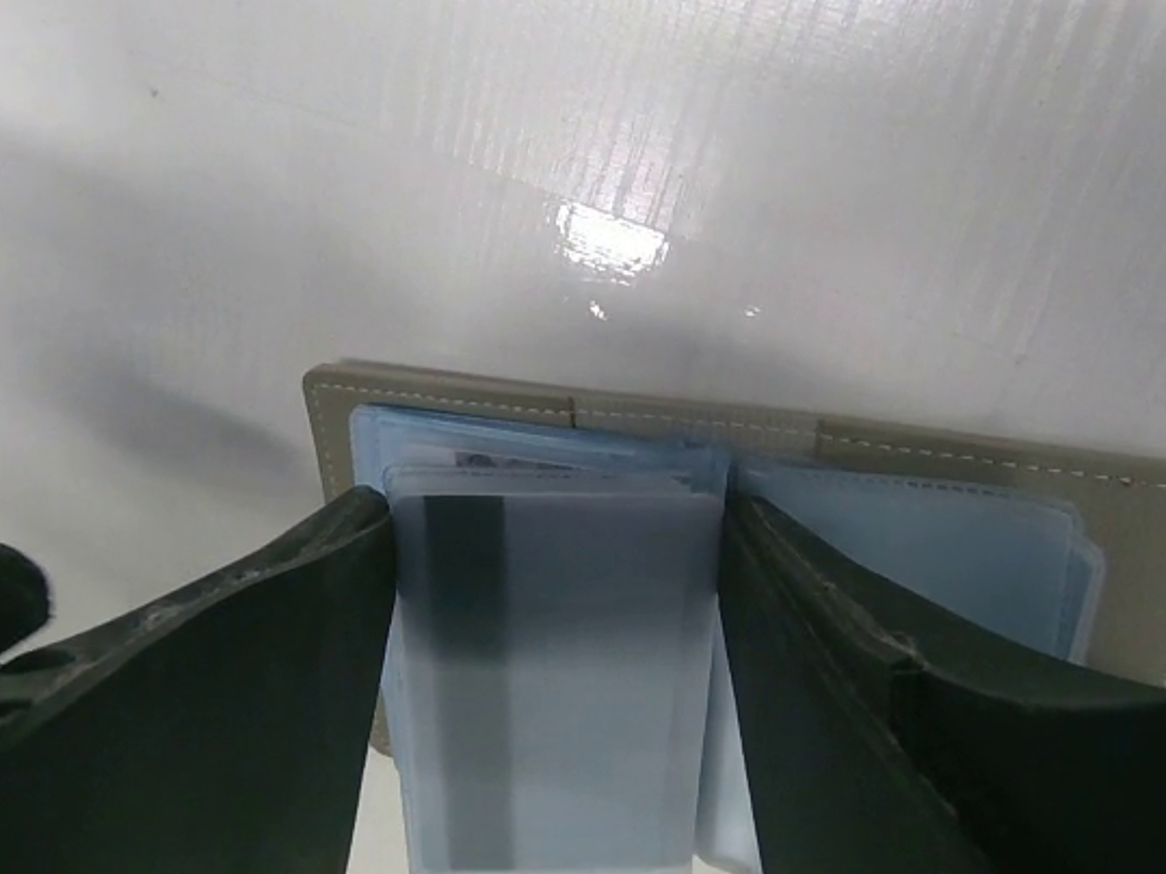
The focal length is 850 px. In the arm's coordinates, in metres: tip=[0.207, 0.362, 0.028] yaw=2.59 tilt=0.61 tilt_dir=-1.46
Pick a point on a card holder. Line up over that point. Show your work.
Card holder: at (1162, 541)
Where the gripper would land: (558, 508)
Offset right in the picture ~ 0.092 m
Offset up in the picture ~ 0.009 m, ignoring height (the point only appears below the landing spot because of the viewpoint)
Picture right, in the arm's axes = (cos(yaw), sin(yaw)) = (cos(2.59), sin(2.59)) = (-0.852, 0.524)
Picture up, in the arm's axes = (-sin(yaw), cos(yaw)) = (-0.524, -0.852)
Move = offset right * picture right + offset up * picture up = 0.092 * (-0.852, 0.524) + 0.009 * (-0.524, -0.852) = (-0.083, 0.041) m
New position = tip + move = (0.207, 0.362) + (-0.083, 0.041) = (0.124, 0.403) m
Length of the move = sqrt((-0.083)**2 + 0.041**2) = 0.093 m
Lined up already (within 0.02 m)? 0.093 >= 0.02, so no
